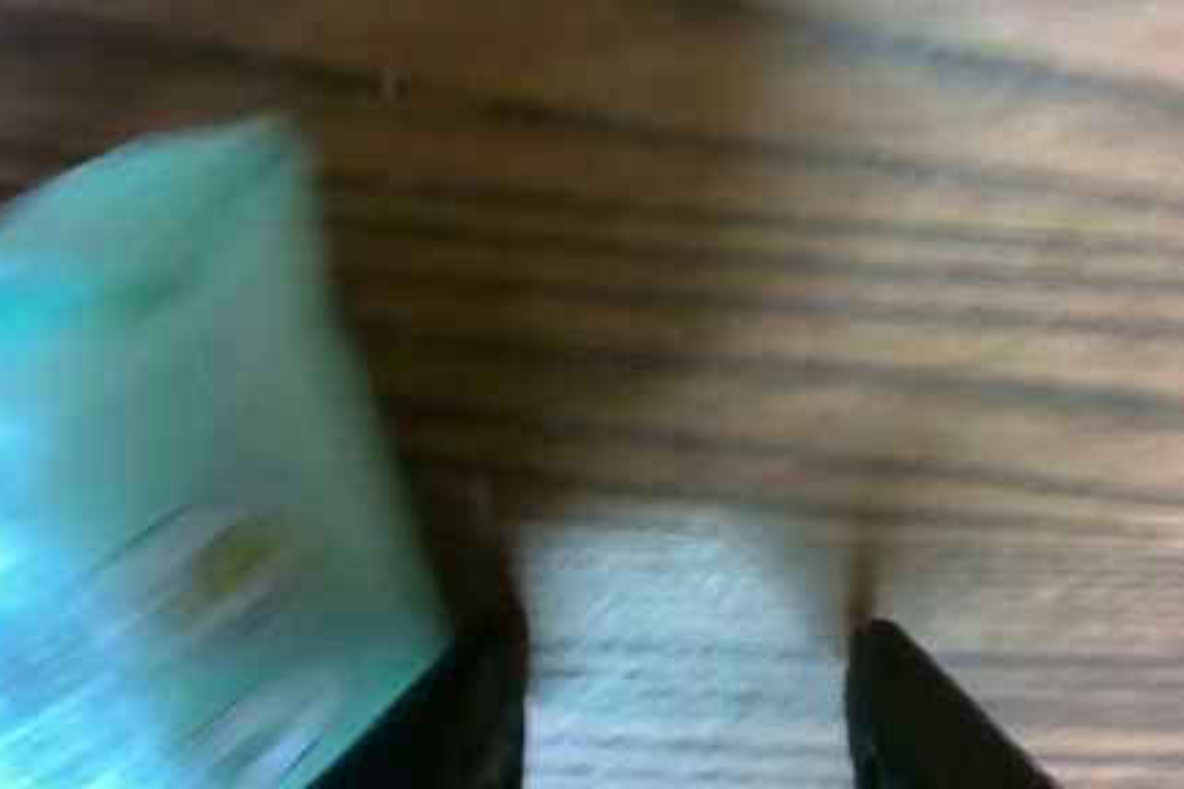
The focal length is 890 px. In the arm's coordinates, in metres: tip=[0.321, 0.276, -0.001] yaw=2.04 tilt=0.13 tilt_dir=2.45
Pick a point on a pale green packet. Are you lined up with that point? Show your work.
Pale green packet: pixel (143, 617)
Going straight down, the gripper lands at: (704, 634)
Error right in the picture ≈ -0.051 m
Error up in the picture ≈ 0.015 m
Picture right, in the arm's axes = (cos(yaw), sin(yaw)) = (cos(2.04), sin(2.04)) = (-0.452, 0.892)
Picture up, in the arm's axes = (-sin(yaw), cos(yaw)) = (-0.892, -0.452)
Move = error right * picture right + error up * picture up = -0.051 * (-0.452, 0.892) + 0.015 * (-0.892, -0.452) = (0.010, -0.052) m
New position = tip + move = (0.321, 0.276) + (0.010, -0.052) = (0.331, 0.224) m
Distance to move = sqrt(0.010^2 + (-0.052)^2) = 0.053 m
Lined up (within 0.02 m)? 0.053 >= 0.02, so no
